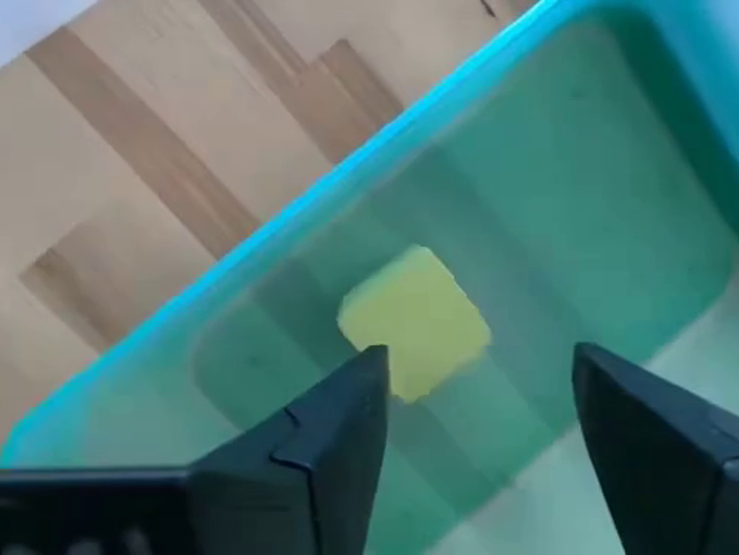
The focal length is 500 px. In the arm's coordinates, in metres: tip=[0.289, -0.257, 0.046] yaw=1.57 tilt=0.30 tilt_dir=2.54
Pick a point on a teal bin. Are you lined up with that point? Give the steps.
Teal bin: at (661, 201)
Spot straight below the gripper: (466, 341)
Gap right in the image: about 0.076 m
Gap up in the image: about 0.039 m
Image right, in the arm's axes = (cos(yaw), sin(yaw)) = (cos(1.57), sin(1.57)) = (0.001, 1.000)
Image up, in the arm's axes = (-sin(yaw), cos(yaw)) = (-1.000, 0.001)
Move = gap right * image right + gap up * image up = 0.076 * (0.001, 1.000) + 0.039 * (-1.000, 0.001) = (-0.039, 0.076) m
Target = tip + move = (0.289, -0.257) + (-0.039, 0.076) = (0.250, -0.181) m
Distance to move = sqrt((-0.039)^2 + 0.076^2) = 0.085 m
Lined up (within 0.02 m)? 0.085 >= 0.02, so no
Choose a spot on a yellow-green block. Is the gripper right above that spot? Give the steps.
Yellow-green block: at (416, 322)
Spot straight below the gripper: (466, 341)
Gap right in the image: about -0.013 m
Gap up in the image: about 0.005 m
Image right, in the arm's axes = (cos(yaw), sin(yaw)) = (cos(1.57), sin(1.57)) = (0.001, 1.000)
Image up, in the arm's axes = (-sin(yaw), cos(yaw)) = (-1.000, 0.001)
Move = gap right * image right + gap up * image up = -0.013 * (0.001, 1.000) + 0.005 * (-1.000, 0.001) = (-0.005, -0.013) m
Target = tip + move = (0.289, -0.257) + (-0.005, -0.013) = (0.284, -0.270) m
Distance to move = sqrt((-0.005)^2 + (-0.013)^2) = 0.014 m
Lined up (within 0.02 m)? 0.014 < 0.02, so yes
